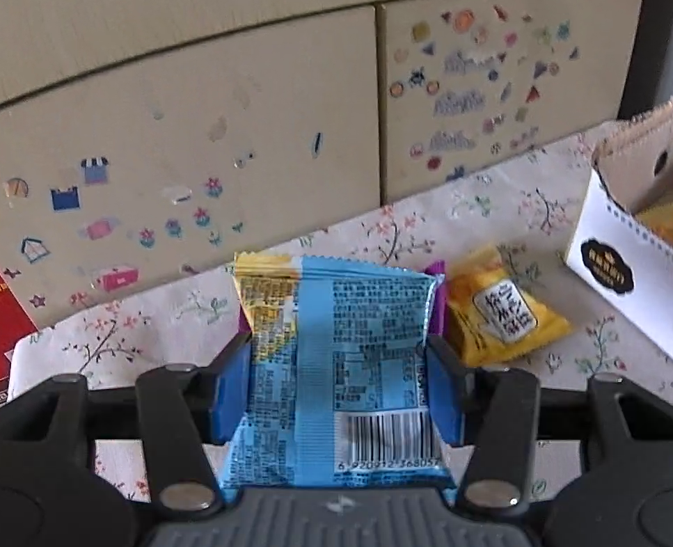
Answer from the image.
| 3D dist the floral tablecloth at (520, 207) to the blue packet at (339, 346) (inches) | 10 |
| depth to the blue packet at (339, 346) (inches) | 6 |
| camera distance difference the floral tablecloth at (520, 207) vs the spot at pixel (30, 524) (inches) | 12 |
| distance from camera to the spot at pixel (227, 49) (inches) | 10 |
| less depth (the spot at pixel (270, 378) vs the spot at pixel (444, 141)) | spot at pixel (270, 378) |
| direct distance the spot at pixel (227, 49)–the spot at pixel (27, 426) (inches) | 9 |
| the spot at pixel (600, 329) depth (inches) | 11 |
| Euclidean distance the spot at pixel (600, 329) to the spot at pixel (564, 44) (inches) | 9 |
